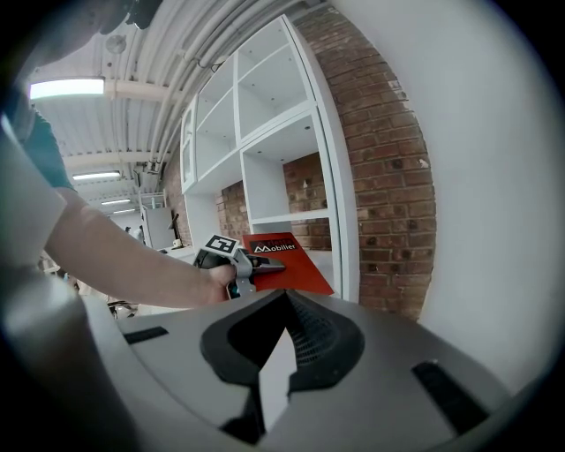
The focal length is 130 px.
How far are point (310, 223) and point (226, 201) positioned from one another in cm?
74.4

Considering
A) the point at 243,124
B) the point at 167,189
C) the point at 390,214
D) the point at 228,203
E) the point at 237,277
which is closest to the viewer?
the point at 237,277

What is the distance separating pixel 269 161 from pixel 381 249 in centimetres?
58.0

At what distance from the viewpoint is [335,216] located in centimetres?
26.9

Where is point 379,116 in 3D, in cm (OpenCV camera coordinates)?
(37.5, -43.5, 37.2)

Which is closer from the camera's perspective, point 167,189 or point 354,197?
point 354,197

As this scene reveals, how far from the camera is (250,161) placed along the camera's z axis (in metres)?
0.42

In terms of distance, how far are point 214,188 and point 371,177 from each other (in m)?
0.93

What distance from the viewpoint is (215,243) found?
0.809 ft

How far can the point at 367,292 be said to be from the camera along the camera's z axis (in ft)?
1.72

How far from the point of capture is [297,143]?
39.3 centimetres

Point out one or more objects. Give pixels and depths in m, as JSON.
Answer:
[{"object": "book", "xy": [297, 270], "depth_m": 0.328}]

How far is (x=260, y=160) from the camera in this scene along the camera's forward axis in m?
0.46

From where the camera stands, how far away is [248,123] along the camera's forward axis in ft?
1.36

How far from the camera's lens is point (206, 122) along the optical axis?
55.1 centimetres

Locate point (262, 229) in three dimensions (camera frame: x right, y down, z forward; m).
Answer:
(-0.076, 0.012, 0.454)

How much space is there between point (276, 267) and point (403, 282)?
55.6 centimetres

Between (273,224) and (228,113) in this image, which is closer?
(273,224)
